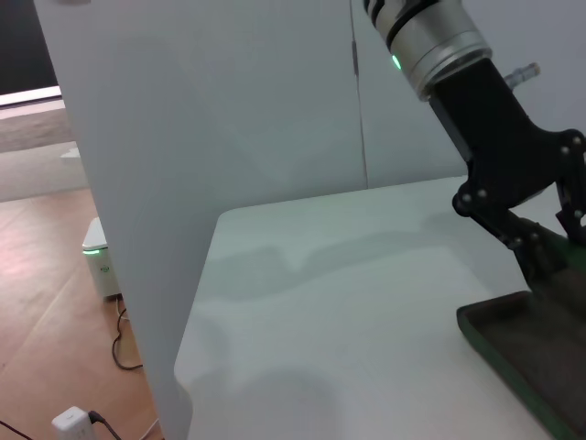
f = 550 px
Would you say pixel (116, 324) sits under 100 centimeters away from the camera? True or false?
false
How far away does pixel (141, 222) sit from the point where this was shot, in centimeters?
Looks like 85.0 centimeters.
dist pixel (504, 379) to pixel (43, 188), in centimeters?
It's about 362.1 centimeters.
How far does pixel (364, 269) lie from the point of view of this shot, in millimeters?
Looks like 588 millimeters.
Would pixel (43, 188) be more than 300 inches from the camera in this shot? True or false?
false
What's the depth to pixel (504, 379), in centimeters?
40.3 centimeters or so.
